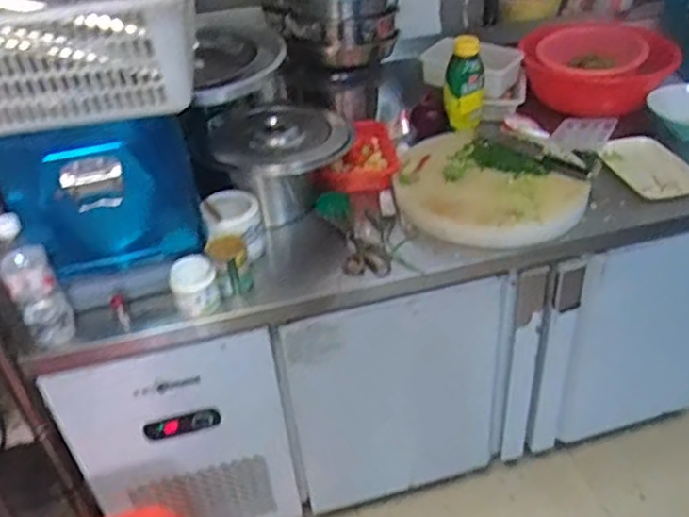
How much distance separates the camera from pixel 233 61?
4.555ft

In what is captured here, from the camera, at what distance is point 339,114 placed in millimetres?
1480

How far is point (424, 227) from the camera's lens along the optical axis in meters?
1.25

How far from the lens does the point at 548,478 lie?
1.69 m

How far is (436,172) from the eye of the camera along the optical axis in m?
1.31

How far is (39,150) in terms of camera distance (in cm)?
97.5

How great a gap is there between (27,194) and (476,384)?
36.09 inches

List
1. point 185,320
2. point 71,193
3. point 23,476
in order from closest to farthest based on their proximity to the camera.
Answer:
point 71,193, point 185,320, point 23,476

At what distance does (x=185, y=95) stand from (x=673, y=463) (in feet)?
5.05

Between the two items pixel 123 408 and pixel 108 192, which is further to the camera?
pixel 123 408

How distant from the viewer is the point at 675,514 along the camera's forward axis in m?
1.64

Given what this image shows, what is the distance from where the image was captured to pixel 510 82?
1603 millimetres

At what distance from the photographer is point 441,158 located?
1360 millimetres

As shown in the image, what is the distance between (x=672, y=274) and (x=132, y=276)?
1.13 meters

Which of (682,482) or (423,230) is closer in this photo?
(423,230)

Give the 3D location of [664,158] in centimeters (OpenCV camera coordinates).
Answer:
(65.9, -20.5, 134.0)

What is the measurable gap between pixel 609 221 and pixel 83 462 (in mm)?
1080

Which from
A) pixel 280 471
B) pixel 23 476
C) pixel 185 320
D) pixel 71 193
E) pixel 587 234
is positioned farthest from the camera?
pixel 23 476

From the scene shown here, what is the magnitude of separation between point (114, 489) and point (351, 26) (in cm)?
104.9

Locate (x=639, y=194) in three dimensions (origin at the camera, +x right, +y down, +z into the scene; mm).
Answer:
(596, -129, 1315)

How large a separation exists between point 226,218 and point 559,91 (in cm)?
82.6

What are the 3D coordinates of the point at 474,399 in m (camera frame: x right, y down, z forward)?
(0.282, 0.305, 1.430)

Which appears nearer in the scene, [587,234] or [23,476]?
[587,234]
